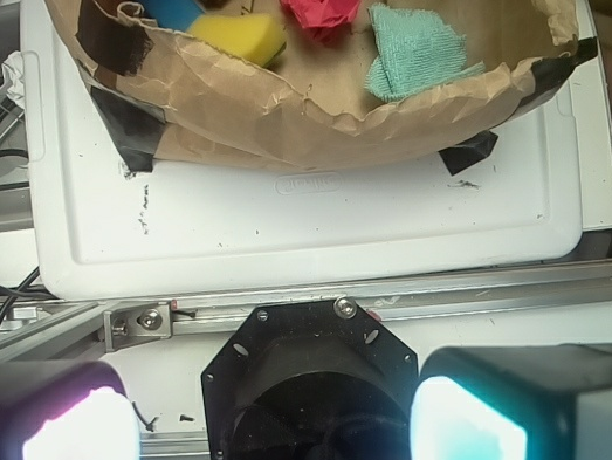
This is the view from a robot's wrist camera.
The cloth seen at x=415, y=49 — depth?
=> 26.7cm from the camera.
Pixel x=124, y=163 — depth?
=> 28.9cm from the camera.
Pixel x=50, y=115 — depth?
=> 28.1cm from the camera.
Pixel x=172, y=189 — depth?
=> 29.2cm from the camera.
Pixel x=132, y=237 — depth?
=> 29.0cm from the camera.
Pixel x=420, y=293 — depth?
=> 30.2cm from the camera.
